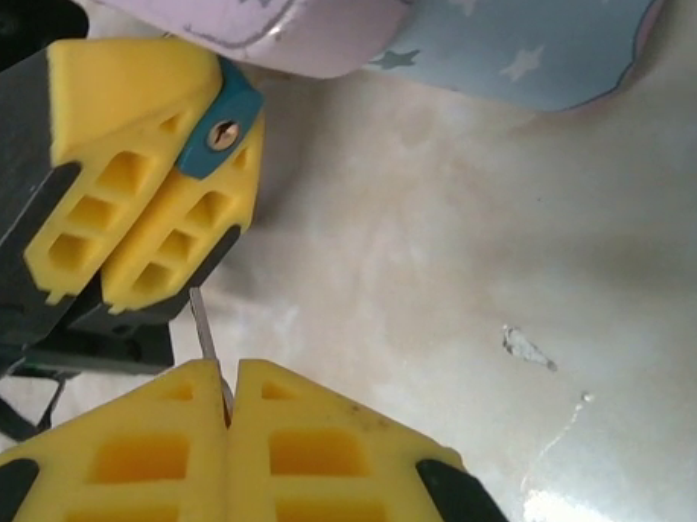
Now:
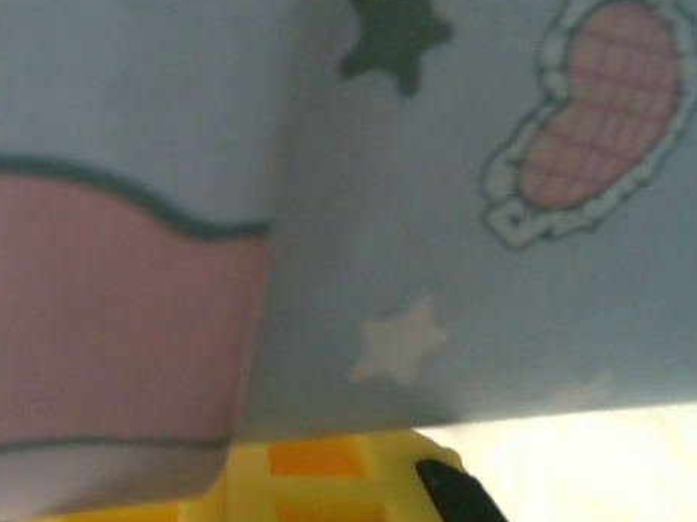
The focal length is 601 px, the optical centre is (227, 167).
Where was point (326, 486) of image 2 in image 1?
on the gripper
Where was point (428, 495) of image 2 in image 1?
on the gripper
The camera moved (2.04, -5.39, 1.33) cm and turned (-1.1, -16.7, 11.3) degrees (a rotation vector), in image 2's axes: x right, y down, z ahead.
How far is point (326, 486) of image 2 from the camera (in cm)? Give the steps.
Match in image 1: it moves with the camera, so can't triangulate
Depth: about 6.1 cm
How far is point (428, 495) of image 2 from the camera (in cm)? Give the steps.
Match in image 1: it moves with the camera, so can't triangulate
Depth: about 5.7 cm
